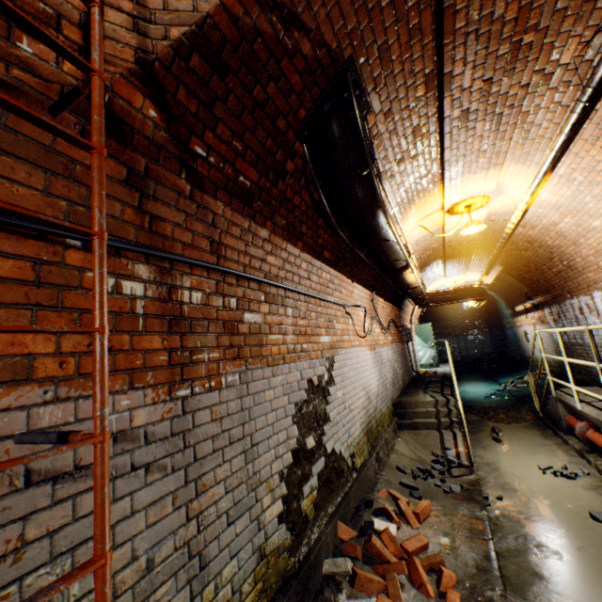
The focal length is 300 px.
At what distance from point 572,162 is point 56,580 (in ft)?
20.6

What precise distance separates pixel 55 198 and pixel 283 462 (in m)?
2.35

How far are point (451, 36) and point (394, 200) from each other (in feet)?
7.95

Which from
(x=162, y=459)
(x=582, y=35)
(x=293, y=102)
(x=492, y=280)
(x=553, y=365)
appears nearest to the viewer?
(x=162, y=459)

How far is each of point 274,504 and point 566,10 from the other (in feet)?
15.2

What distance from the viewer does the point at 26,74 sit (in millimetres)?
1140

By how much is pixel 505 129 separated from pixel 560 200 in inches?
102

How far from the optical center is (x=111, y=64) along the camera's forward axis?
138cm

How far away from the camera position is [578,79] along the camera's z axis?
308 cm

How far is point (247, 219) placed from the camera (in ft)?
7.93

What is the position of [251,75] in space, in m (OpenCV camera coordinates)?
(-0.32, -1.47, 1.97)

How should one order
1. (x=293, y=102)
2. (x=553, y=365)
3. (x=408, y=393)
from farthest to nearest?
(x=553, y=365) → (x=408, y=393) → (x=293, y=102)

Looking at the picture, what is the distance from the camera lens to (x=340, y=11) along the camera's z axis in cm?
208

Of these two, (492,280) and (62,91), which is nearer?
(62,91)

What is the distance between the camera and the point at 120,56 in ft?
4.64

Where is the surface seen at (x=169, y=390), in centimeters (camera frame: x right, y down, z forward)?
(-72, 50, 166)

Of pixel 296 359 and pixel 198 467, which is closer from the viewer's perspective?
pixel 198 467

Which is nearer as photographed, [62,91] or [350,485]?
[62,91]

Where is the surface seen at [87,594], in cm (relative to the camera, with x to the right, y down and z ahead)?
(-83, 113, 117)

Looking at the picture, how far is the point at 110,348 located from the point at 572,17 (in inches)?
167

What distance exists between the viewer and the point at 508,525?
3668 mm

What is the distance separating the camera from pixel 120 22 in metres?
1.45

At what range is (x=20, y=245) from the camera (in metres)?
1.14
